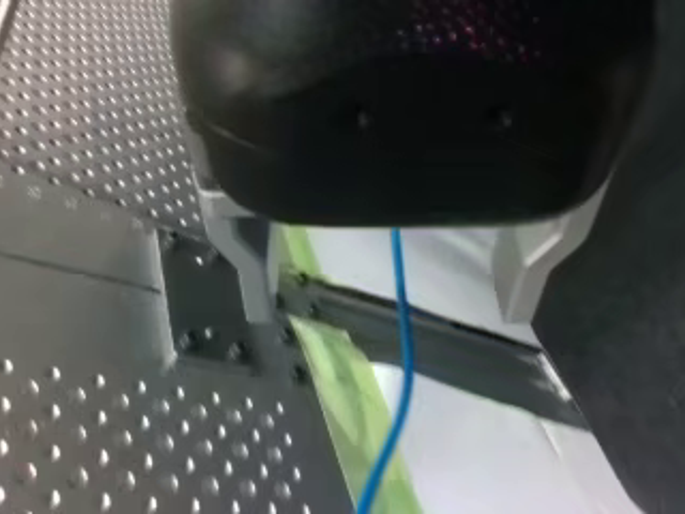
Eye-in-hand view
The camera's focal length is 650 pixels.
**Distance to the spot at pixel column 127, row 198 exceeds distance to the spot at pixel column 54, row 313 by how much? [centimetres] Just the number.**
10.1

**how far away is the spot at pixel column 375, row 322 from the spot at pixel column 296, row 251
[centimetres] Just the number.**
8.1

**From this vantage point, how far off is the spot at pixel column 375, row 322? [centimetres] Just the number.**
49.7

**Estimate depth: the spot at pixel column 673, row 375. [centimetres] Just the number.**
54.1

